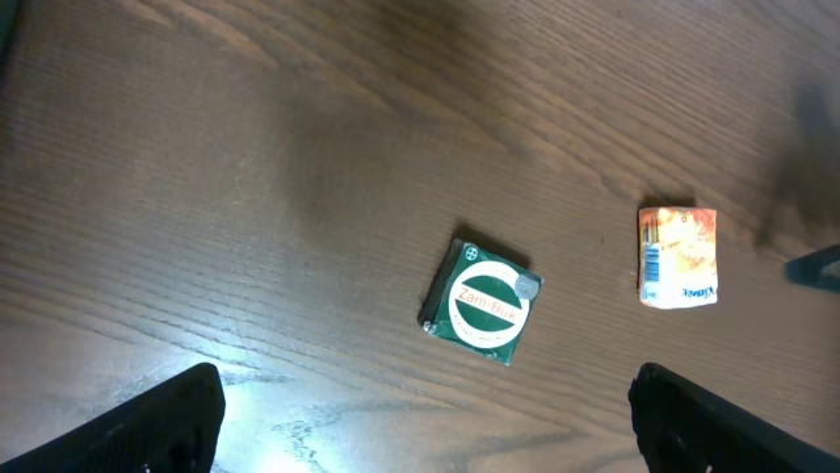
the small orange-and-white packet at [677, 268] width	5.4 cm
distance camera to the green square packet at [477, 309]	26.8 cm
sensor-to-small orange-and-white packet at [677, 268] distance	31.5 cm
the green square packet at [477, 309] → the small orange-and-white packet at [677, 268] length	16.4 cm
